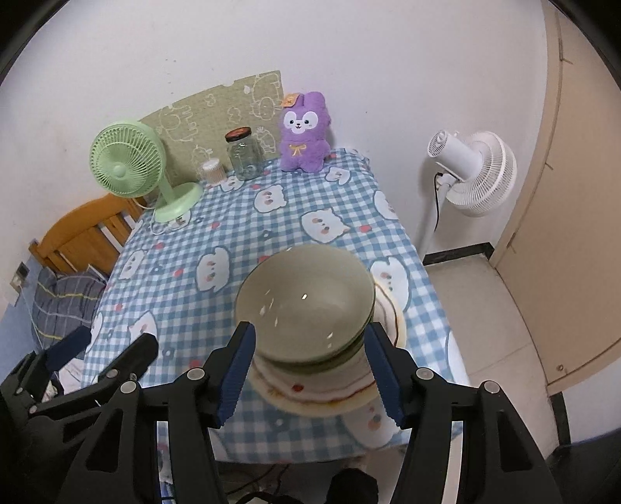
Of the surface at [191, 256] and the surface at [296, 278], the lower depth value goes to the surface at [296, 278].
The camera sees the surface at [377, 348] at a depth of 9.6 cm.
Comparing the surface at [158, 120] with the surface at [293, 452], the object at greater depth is the surface at [158, 120].
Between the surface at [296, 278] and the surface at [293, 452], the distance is 21.2 cm.
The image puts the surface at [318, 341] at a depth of 19.4 cm.
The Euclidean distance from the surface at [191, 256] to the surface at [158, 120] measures 45.1 cm.
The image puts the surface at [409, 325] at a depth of 29.9 cm.
